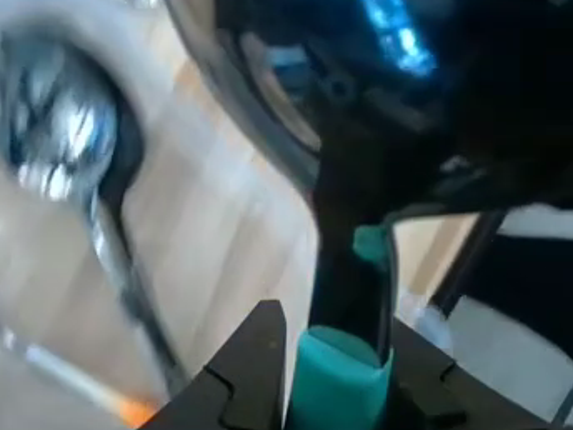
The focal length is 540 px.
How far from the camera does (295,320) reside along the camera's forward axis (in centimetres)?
27.6

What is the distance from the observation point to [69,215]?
214 millimetres

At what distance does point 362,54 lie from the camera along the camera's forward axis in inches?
2.54

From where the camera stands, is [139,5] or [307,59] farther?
[139,5]

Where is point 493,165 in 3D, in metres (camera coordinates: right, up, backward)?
(0.025, 0.006, -0.068)

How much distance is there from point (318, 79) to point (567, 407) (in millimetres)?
1996

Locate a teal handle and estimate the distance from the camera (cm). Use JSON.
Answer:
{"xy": [328, 405], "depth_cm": 7.3}

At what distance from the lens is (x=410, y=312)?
12.25 inches

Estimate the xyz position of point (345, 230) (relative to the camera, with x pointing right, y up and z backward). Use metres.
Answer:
(0.008, -0.002, -0.075)

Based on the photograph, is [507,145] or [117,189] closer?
[507,145]

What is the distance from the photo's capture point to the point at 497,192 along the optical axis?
7.0 cm

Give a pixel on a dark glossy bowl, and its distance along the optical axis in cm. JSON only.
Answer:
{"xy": [472, 57], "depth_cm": 6.1}

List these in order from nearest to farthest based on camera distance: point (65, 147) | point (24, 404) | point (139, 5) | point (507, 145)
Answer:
1. point (507, 145)
2. point (65, 147)
3. point (139, 5)
4. point (24, 404)

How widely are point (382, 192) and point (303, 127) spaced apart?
0.013 meters

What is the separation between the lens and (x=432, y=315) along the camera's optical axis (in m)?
0.320

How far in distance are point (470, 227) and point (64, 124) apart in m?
0.230

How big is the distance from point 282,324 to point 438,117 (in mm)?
45

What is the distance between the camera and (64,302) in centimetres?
22.1

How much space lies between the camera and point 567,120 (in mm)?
63
